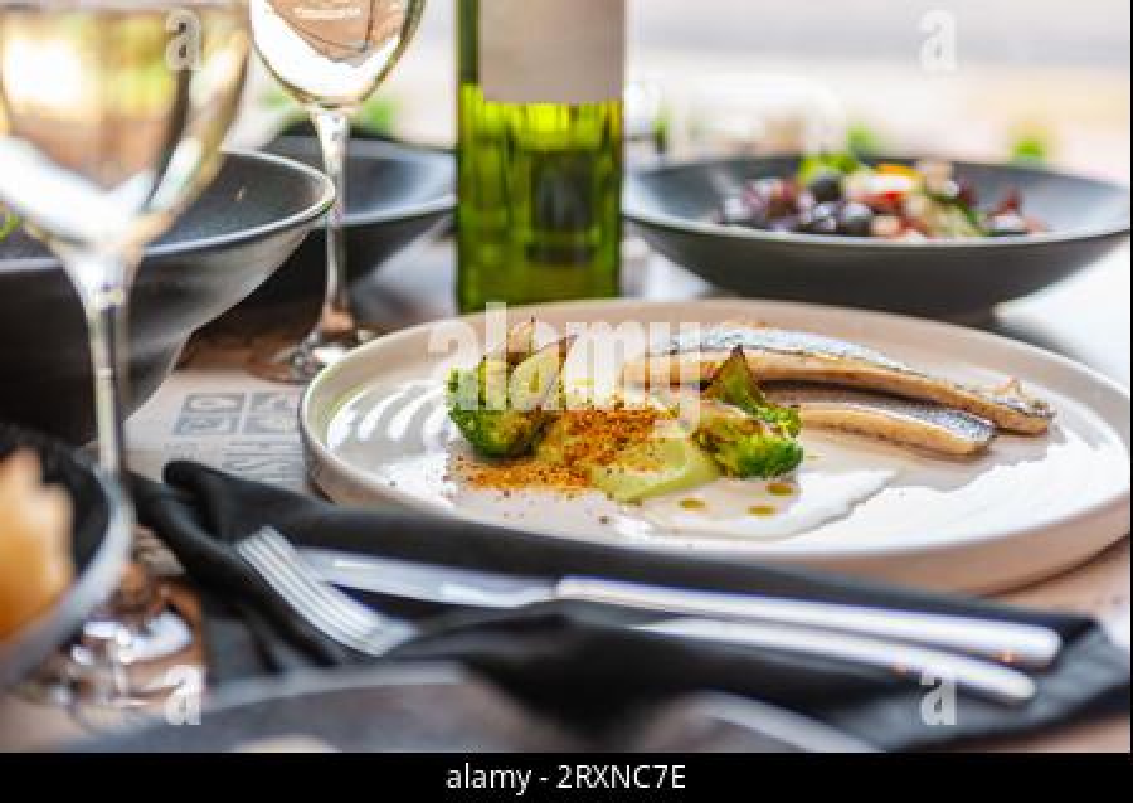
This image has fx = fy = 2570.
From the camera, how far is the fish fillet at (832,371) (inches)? 30.0in
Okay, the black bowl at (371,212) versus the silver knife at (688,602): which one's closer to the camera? the silver knife
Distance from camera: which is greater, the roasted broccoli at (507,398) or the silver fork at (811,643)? the roasted broccoli
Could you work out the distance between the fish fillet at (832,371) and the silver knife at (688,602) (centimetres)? 16.4cm
